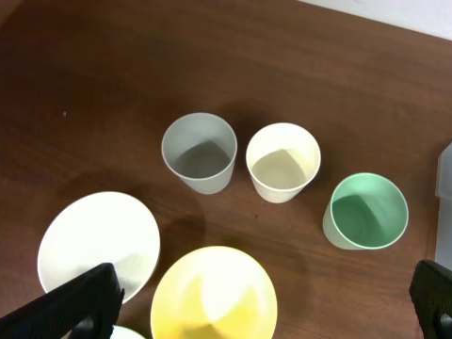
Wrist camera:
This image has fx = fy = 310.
1. Taking x to grow rightward, would the offset dx = x_centre - x_object for the green cup be positive or negative?
negative
2. If this image were projected onto a see-through screen, is the green cup on the left or right for viewers behind the screen?
left
